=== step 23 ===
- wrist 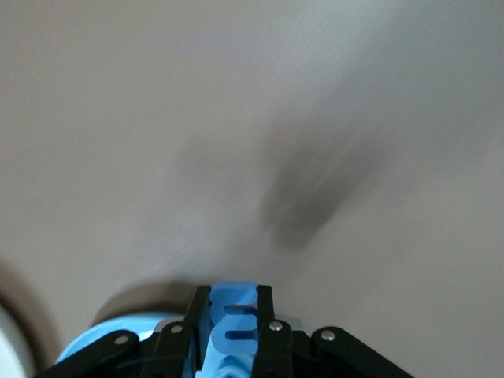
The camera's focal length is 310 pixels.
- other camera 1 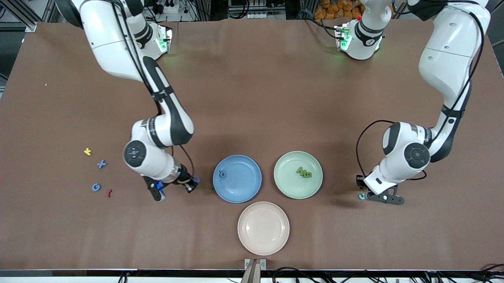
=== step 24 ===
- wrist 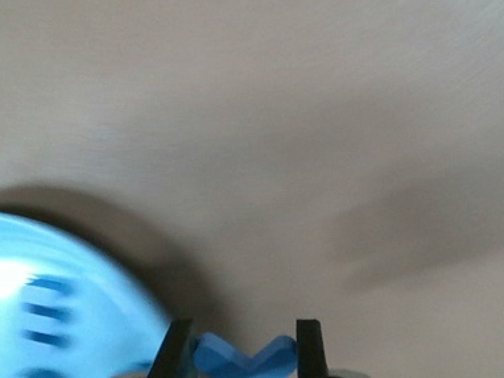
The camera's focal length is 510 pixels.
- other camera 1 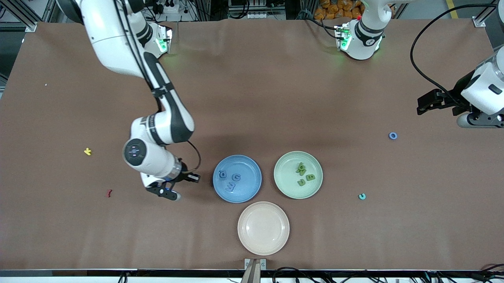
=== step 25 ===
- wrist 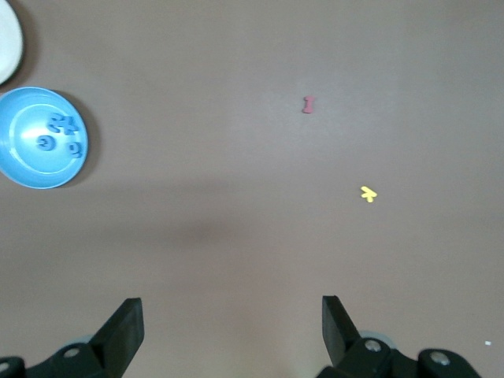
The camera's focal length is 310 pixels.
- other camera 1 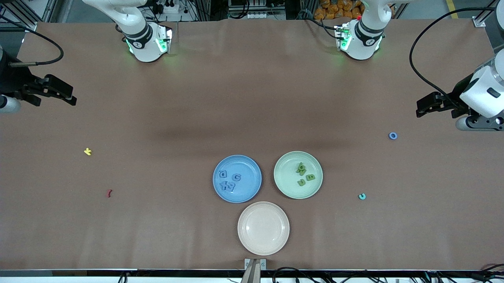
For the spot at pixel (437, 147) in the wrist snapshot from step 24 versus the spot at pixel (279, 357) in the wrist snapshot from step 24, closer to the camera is the spot at pixel (279, 357) in the wrist snapshot from step 24.
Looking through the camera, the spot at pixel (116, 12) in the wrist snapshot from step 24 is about 22.1 cm away.
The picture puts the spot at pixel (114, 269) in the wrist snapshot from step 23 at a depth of 23.7 cm.
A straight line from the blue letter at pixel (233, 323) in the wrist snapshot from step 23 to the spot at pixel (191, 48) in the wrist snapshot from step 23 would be 16.0 cm long.
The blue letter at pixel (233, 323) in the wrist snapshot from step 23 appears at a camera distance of 14.4 cm.
